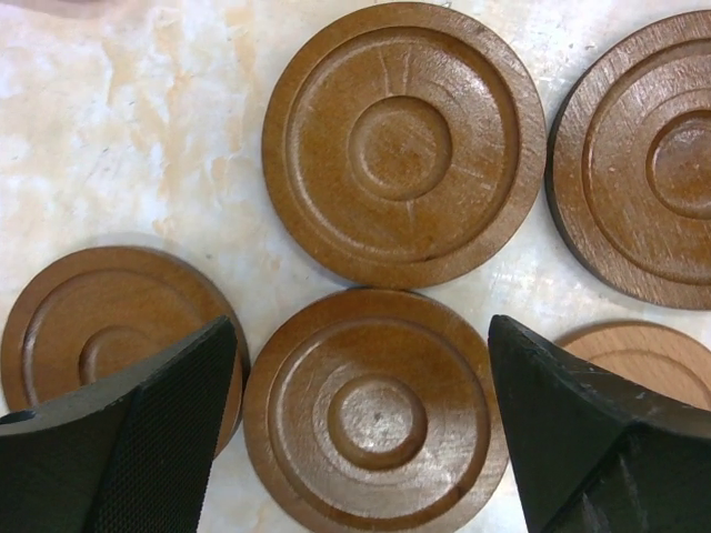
Operator: From the surface at (170, 272), how far is the surface at (678, 369) in cm? Format: JSON
Robot: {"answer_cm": 20.7}
Operator: I want to know how far the surface at (170, 272) is from the camera. Give it in cm. Format: JSON
Robot: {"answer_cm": 20.0}
Operator: Work out which of the surface at (79, 103) and the surface at (709, 291) is closer to the camera. Format: JSON
Robot: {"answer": "surface at (709, 291)"}
Operator: Give me the range from the camera to the surface at (469, 44). Give it in cm. Format: JSON
Robot: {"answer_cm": 17.9}
Operator: Compute the depth of the surface at (240, 252) in camera coordinates. Give it in cm. Format: JSON
Robot: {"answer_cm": 20.5}
Operator: distance the surface at (709, 291) and the surface at (240, 252)
Give it in cm. Format: JSON
Robot: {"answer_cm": 18.4}
Operator: Compute the depth of the surface at (678, 369) in camera coordinates. Give it in cm. Format: JSON
Robot: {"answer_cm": 18.5}
